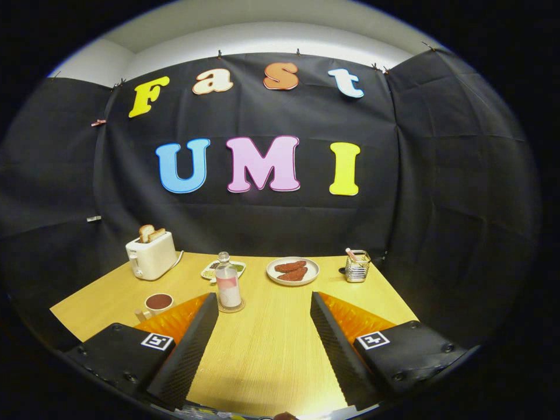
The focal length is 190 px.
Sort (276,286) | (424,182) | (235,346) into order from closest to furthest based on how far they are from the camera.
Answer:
1. (235,346)
2. (276,286)
3. (424,182)

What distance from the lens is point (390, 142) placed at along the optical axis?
3.085ft

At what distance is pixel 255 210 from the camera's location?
3.139ft

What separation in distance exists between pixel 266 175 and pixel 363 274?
0.677 meters

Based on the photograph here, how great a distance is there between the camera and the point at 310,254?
1.004 metres

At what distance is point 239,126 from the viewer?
89.0 centimetres

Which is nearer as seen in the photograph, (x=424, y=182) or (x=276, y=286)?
(x=276, y=286)

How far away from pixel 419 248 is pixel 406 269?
0.175m

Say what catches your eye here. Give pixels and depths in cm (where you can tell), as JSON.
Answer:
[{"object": "toaster", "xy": [151, 255], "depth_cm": 58.2}, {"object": "round coaster", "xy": [231, 307], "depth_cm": 46.9}, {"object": "small tray", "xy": [210, 269]}, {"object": "wire holder", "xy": [357, 266]}, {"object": "plate", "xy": [293, 270], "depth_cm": 70.3}, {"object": "cup", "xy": [158, 303], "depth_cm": 35.8}]

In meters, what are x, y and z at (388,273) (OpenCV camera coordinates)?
(0.725, 0.467, 1.056)

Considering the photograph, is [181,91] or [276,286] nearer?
[276,286]

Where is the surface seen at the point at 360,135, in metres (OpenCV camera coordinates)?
(0.455, -0.477, 0.927)

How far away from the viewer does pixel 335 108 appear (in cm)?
89.5

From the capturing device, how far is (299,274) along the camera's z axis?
66.5 cm

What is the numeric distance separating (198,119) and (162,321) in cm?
108.9

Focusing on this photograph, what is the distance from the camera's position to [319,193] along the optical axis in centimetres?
96.0

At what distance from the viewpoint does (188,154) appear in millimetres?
897

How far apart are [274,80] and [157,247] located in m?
1.133
